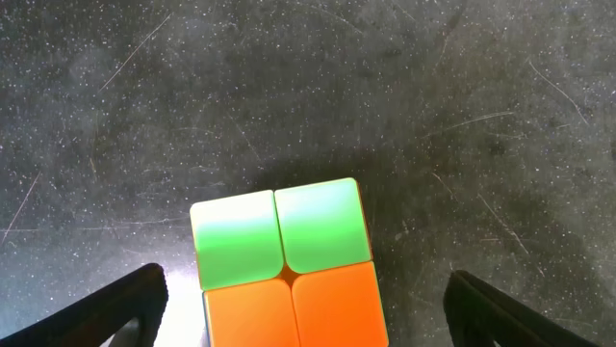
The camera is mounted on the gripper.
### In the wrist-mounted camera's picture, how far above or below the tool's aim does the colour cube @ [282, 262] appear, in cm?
0.8 up

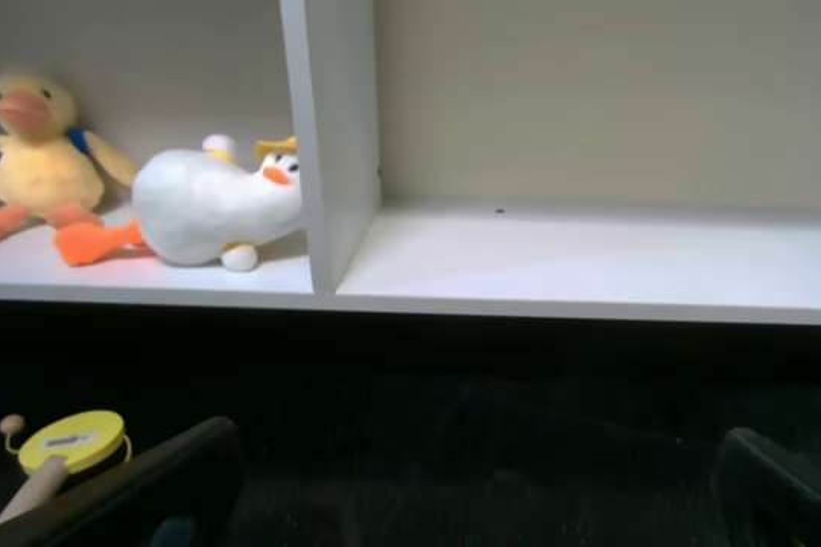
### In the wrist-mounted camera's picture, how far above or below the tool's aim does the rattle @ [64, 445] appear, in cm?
15.6 down

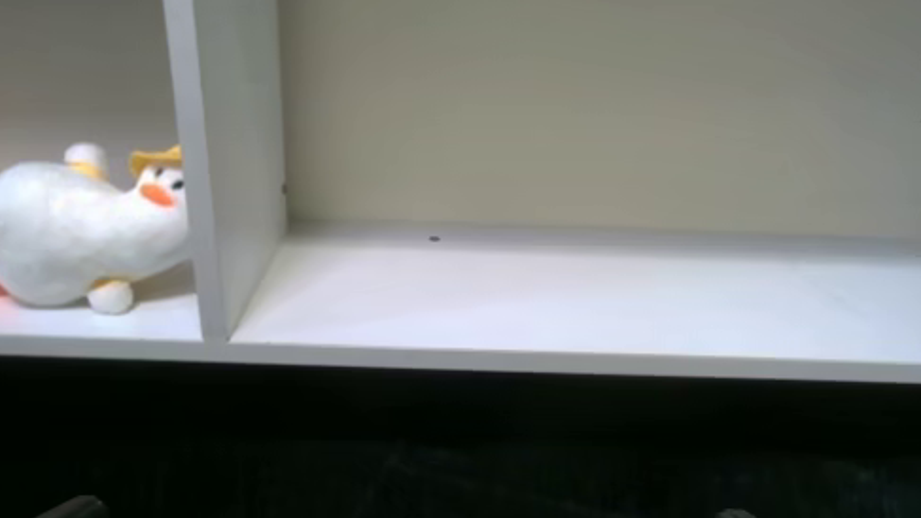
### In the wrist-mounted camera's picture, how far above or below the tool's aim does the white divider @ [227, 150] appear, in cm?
0.4 up

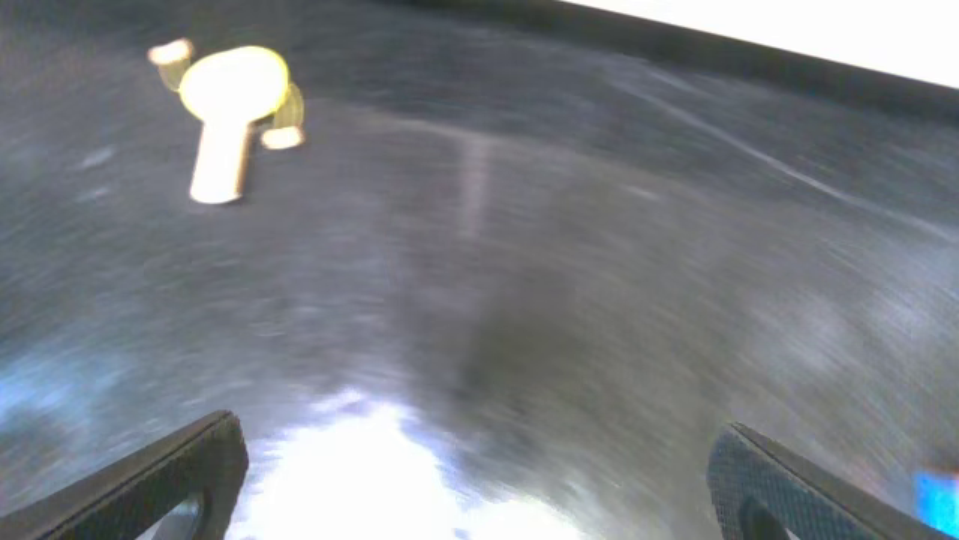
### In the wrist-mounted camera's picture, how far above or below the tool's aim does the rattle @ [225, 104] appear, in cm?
2.2 up

